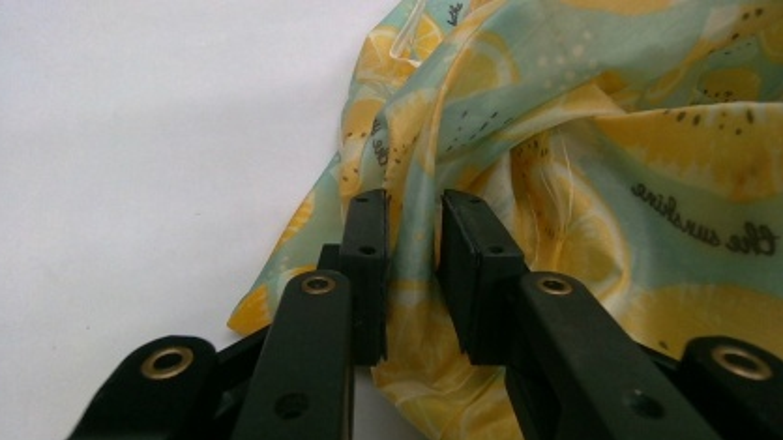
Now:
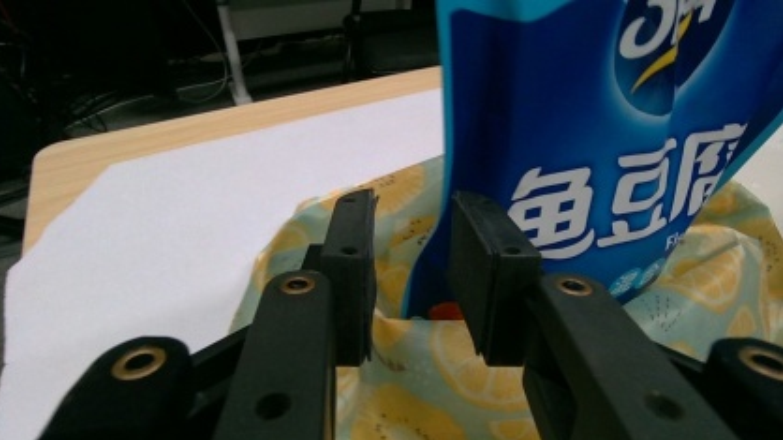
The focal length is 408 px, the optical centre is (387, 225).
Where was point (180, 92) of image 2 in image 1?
out of view
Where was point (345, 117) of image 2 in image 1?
out of view
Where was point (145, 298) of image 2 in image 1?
[184, 74]
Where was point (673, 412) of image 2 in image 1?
on the gripper
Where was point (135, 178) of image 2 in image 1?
out of view
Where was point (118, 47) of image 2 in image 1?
out of view
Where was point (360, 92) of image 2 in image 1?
out of view
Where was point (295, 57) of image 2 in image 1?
out of view
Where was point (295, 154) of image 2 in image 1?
out of view
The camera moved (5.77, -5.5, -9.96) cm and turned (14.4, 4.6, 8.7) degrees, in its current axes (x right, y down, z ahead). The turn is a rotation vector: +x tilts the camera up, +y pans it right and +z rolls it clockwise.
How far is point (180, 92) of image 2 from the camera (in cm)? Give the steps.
Match in image 1: out of view, so can't triangulate
Depth ≈ 172.1 cm
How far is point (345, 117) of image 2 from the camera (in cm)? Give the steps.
Match in image 1: out of view, so can't triangulate
Depth ≈ 44.8 cm
